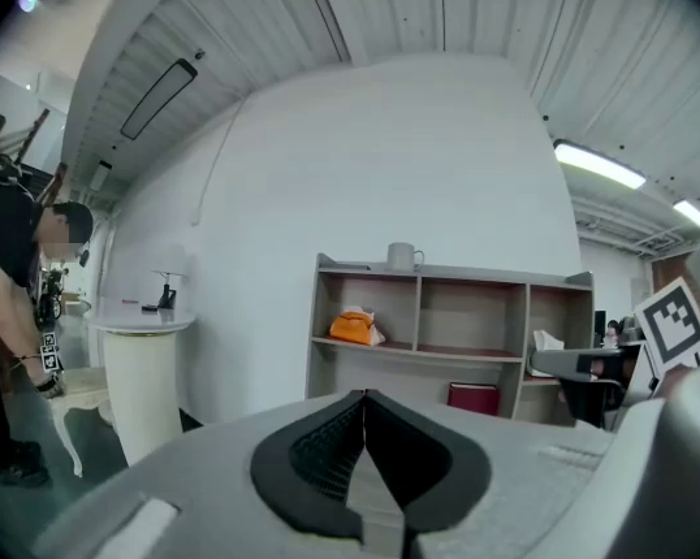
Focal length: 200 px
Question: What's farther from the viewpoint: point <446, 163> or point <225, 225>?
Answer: point <225, 225>

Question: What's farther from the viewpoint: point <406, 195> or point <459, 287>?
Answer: point <406, 195>

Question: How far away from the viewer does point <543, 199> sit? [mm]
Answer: 523 mm

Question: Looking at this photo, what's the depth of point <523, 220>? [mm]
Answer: 542 mm

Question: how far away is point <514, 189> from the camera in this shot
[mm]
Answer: 566 mm

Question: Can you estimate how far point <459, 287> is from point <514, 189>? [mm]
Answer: 454 mm

